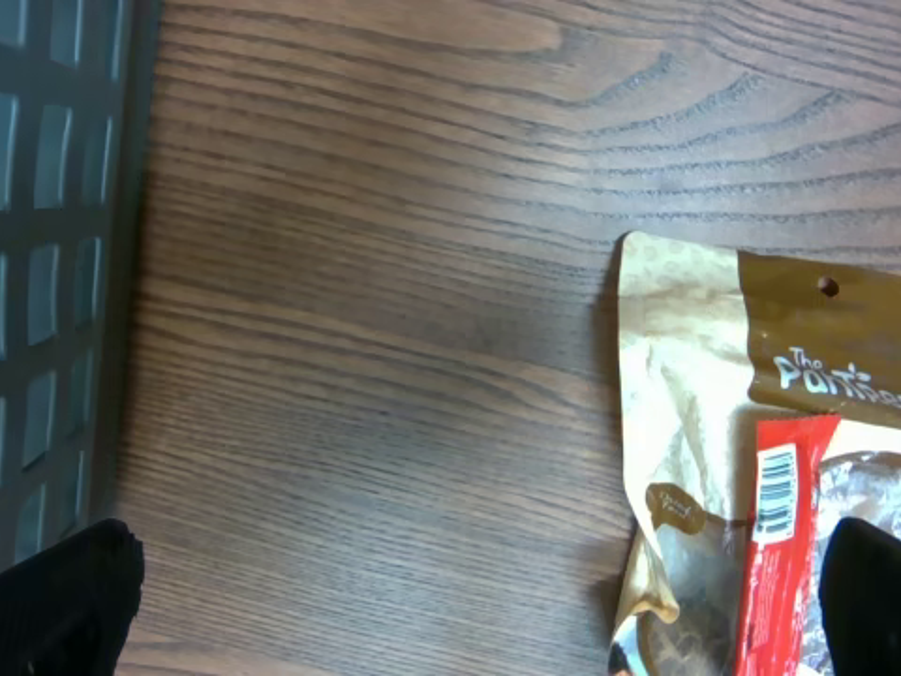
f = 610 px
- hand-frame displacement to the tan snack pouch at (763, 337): Right 10.4 centimetres, down 2.0 centimetres and forward 12.2 centimetres.
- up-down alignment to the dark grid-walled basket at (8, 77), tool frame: Up 6.6 centimetres.
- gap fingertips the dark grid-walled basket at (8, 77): 14.5 centimetres.
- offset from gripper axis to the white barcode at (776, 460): Right 10.4 centimetres and down 5.3 centimetres.
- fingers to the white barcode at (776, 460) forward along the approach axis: 9.4 centimetres.
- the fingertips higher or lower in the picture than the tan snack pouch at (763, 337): Lower.
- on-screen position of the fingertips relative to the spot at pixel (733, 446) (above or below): Below.
